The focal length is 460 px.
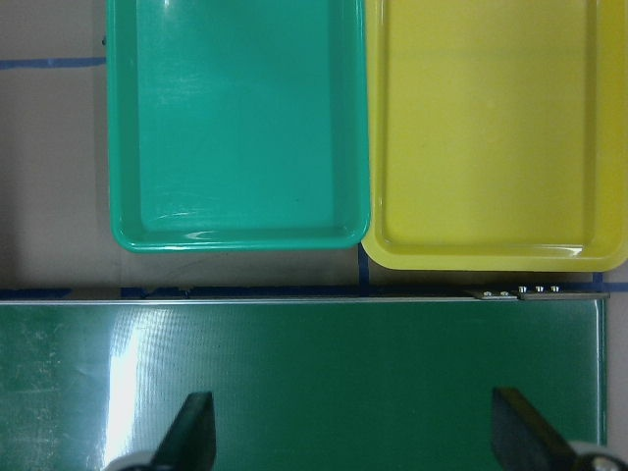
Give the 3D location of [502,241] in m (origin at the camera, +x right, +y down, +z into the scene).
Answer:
(0.187, 0.006, 0.456)

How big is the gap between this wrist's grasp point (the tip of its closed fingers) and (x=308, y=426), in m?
0.256

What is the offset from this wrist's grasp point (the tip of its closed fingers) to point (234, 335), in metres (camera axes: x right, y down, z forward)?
(-0.082, 0.028, 0.233)

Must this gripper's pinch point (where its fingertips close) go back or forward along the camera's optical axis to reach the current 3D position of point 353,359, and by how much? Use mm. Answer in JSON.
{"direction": "forward", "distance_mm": 232}

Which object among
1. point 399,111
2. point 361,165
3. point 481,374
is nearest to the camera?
point 481,374

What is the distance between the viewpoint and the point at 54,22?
46.0 cm

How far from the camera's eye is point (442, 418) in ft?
1.282

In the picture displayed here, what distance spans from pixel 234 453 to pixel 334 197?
25.0 centimetres

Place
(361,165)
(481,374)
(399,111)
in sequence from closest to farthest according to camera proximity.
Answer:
1. (481,374)
2. (361,165)
3. (399,111)

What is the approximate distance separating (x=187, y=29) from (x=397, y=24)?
0.209 metres

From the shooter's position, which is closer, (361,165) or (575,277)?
(361,165)

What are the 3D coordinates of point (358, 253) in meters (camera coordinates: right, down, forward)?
(0.043, 0.018, 0.460)

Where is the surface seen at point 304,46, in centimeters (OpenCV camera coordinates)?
(-1.1, -18.8, 45.3)

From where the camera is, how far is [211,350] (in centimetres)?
39.4

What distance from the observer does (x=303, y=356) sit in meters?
0.392

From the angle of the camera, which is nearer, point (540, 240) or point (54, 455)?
point (54, 455)

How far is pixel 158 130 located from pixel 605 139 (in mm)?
441

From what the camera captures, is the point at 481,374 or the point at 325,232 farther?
the point at 325,232

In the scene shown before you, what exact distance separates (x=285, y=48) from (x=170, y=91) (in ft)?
0.401

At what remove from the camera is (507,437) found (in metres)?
0.132

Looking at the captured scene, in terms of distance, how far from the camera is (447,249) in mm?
446

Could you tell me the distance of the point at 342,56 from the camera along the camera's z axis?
0.447 m

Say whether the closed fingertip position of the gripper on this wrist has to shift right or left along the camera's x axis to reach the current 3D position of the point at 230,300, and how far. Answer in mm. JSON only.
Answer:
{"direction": "left", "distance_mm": 87}

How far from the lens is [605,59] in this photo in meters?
0.444

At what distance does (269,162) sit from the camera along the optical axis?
0.454m

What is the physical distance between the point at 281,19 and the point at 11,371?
41.0 cm

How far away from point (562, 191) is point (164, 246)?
395mm
